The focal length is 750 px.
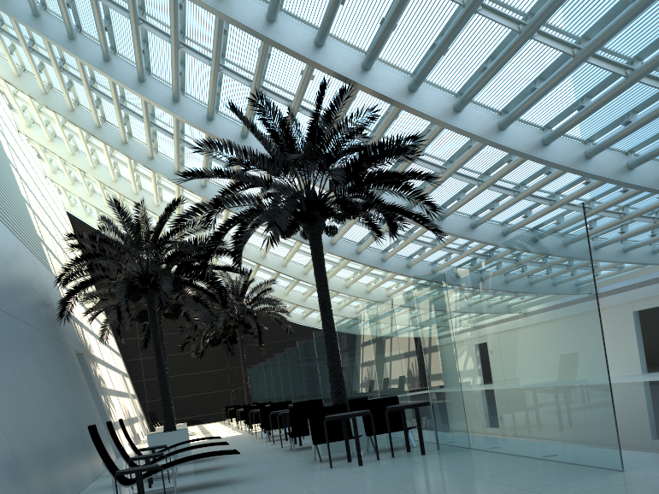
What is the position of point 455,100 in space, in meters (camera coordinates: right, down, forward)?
(2.43, -2.77, 14.88)

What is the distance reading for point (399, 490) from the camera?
7.74 metres

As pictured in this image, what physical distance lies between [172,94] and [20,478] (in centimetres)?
1297

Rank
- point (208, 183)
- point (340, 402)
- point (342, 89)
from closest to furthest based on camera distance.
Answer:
1. point (340, 402)
2. point (342, 89)
3. point (208, 183)

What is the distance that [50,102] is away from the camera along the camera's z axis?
2563 cm

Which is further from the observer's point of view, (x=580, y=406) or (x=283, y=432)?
(x=283, y=432)

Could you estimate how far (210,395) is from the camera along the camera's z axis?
140 ft

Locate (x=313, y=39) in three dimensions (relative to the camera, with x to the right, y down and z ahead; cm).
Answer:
(-28, -376, 1455)

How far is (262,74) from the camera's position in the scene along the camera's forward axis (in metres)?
16.7

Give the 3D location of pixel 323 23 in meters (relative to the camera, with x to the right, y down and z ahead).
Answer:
(-0.09, -3.83, 13.80)

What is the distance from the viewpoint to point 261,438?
20823mm

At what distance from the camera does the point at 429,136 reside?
16264 millimetres

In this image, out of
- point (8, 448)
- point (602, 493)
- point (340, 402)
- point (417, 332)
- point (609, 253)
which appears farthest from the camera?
point (609, 253)

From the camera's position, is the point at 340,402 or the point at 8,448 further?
the point at 340,402

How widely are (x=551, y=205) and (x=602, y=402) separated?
11828 millimetres

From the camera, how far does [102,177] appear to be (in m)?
31.5

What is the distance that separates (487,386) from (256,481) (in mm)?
3577

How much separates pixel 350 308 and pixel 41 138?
16381mm

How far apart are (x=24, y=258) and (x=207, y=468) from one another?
289 inches

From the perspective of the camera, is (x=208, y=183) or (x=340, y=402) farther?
(x=208, y=183)

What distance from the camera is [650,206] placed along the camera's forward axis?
17.6 meters

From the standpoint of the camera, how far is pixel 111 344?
3739 cm

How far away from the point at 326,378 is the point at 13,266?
7789 mm
